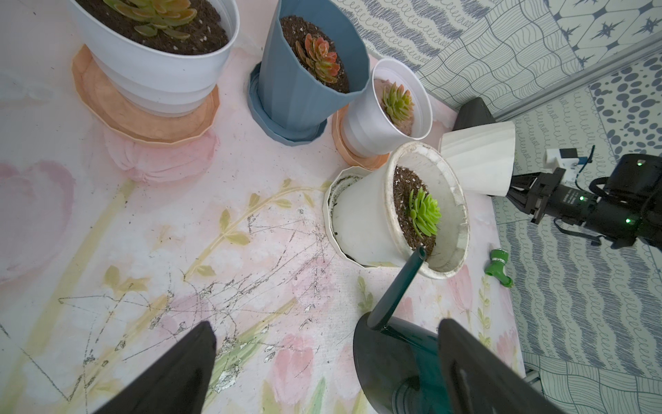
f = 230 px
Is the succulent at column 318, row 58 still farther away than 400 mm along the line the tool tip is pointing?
no
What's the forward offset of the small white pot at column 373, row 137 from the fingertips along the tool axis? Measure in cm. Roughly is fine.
30 cm
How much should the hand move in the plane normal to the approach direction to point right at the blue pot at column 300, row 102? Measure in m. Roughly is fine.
left by 0.03 m / up by 0.06 m
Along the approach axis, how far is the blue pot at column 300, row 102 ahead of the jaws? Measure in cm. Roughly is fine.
25 cm
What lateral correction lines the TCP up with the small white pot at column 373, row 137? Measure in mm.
right by 73 mm
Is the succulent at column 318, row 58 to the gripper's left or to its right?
left
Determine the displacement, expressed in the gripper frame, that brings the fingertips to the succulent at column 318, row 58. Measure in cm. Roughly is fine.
left by 1 cm / up by 11 cm / forward by 28 cm
